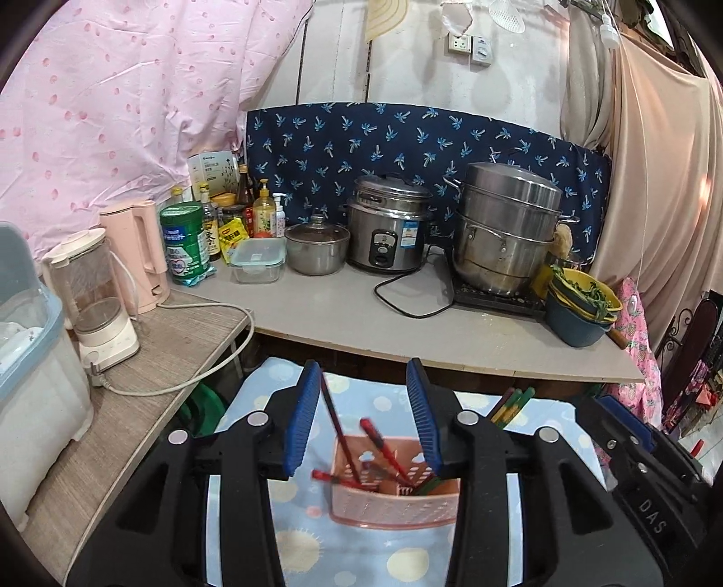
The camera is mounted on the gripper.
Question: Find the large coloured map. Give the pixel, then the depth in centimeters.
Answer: not in view

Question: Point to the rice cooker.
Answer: [387, 225]

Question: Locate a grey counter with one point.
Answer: [361, 311]

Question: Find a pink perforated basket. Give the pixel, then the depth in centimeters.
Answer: [393, 501], 19.5cm

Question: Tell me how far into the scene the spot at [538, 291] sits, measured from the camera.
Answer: 73.8cm

